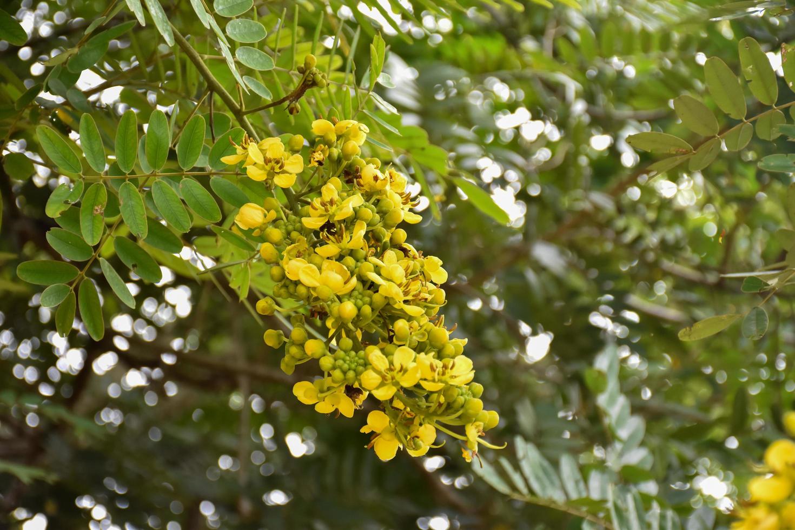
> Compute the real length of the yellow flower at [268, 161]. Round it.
3 centimetres.
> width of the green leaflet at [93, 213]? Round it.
1 centimetre.
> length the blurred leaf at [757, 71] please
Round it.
3 centimetres.
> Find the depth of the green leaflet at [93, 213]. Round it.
43 centimetres.
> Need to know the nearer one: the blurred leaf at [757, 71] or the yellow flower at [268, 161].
The yellow flower.
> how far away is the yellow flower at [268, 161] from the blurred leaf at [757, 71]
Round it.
23 centimetres.
